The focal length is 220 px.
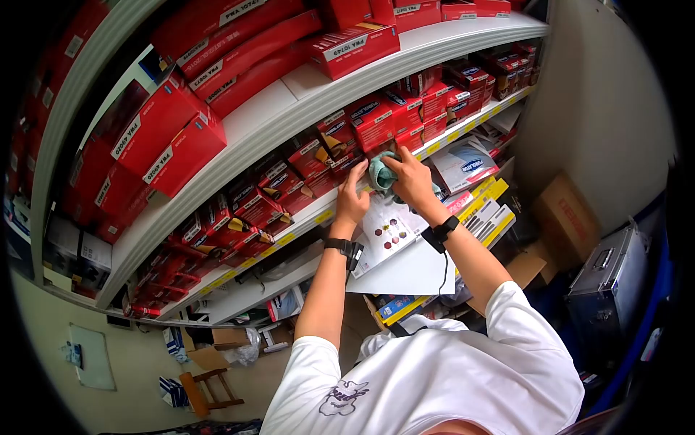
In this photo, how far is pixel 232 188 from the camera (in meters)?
0.45

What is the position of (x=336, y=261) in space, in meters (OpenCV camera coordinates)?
(-0.015, 0.108, 0.457)

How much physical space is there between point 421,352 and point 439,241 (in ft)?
0.76

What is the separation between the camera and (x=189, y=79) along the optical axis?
249 mm

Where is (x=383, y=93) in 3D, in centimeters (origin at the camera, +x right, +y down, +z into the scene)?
(9.1, -26.2, 45.0)

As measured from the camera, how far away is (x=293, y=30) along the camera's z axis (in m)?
0.28

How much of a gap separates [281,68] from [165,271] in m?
0.57

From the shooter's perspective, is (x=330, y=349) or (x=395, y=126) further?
(x=395, y=126)

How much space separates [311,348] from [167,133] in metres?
0.40

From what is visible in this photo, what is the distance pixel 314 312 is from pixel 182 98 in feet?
1.36

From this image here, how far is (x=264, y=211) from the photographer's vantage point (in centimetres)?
46.8

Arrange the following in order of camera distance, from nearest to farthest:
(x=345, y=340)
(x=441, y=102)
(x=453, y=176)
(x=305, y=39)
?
(x=305, y=39) < (x=441, y=102) < (x=345, y=340) < (x=453, y=176)

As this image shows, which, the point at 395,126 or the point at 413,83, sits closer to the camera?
the point at 413,83

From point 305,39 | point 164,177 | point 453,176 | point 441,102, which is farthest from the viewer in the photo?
point 453,176

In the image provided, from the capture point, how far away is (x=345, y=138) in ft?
1.61

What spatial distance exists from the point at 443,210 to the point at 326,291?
0.955ft

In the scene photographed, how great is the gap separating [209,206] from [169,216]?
121 millimetres

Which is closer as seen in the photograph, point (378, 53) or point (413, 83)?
point (378, 53)

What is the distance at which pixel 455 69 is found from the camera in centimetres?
46.1

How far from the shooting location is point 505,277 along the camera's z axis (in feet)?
1.05

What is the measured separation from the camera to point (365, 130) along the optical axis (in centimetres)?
43.0

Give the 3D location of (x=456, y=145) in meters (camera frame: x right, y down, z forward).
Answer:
(0.467, -0.263, 0.810)

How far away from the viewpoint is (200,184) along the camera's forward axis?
1.032 ft
